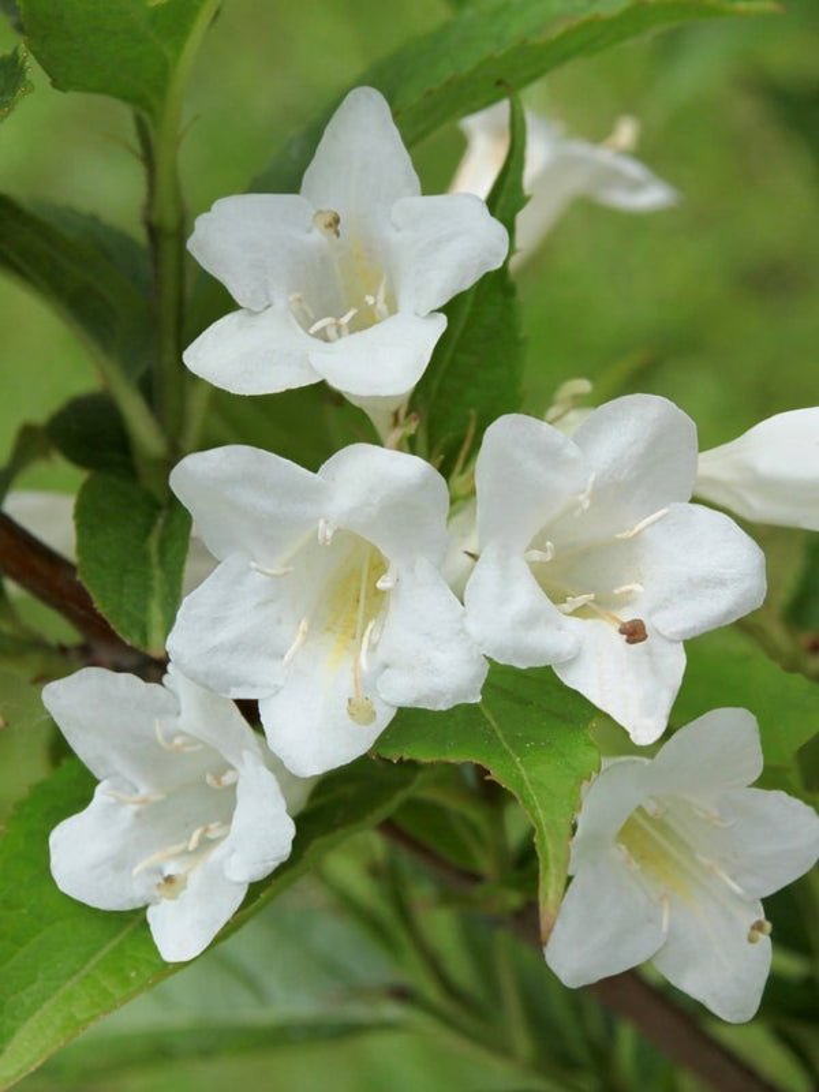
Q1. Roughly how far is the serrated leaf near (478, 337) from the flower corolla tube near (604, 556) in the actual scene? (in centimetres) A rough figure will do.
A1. around 3cm

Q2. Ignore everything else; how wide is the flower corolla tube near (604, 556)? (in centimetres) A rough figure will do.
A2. around 3cm

